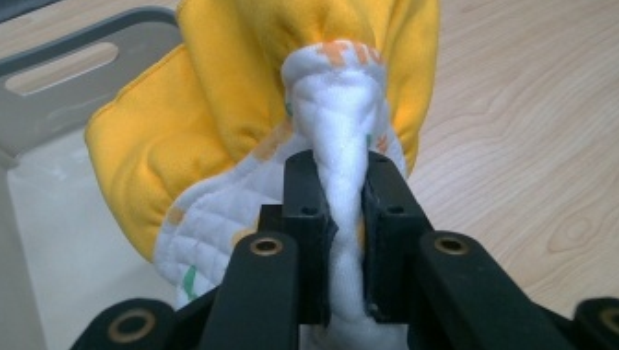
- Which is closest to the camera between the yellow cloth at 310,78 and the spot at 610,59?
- The yellow cloth at 310,78.
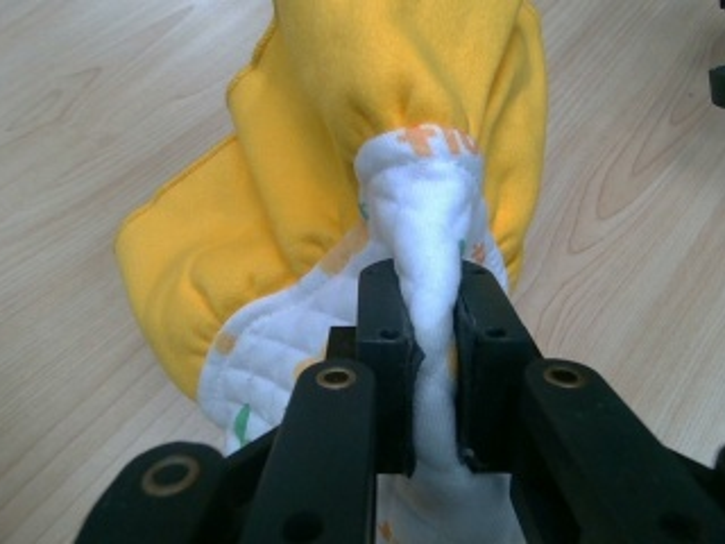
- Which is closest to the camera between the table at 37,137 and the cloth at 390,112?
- The cloth.
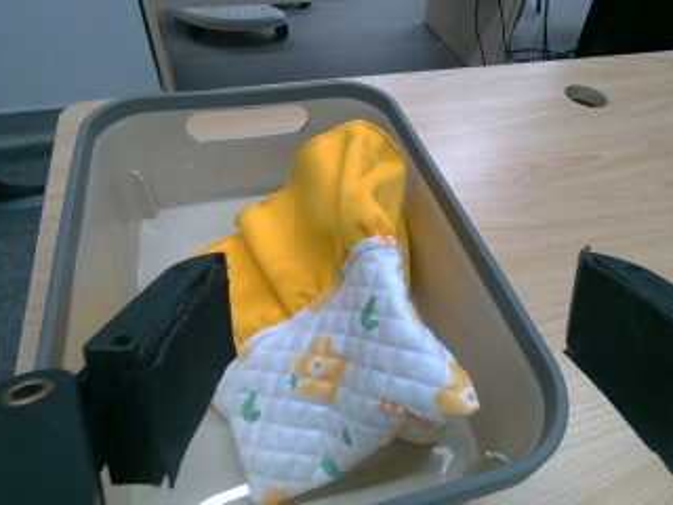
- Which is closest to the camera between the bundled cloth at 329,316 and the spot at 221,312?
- The spot at 221,312.
